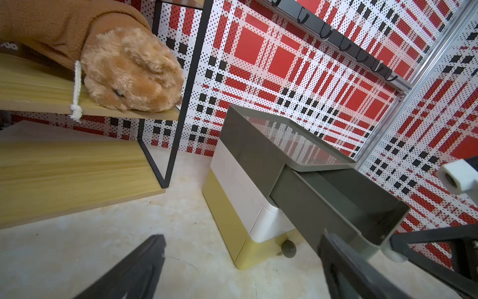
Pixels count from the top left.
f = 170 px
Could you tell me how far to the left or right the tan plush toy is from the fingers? Best guess: 17 cm left.
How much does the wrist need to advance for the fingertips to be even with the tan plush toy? Around 17 cm to go.
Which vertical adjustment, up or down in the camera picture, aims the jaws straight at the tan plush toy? Up, in the camera frame.
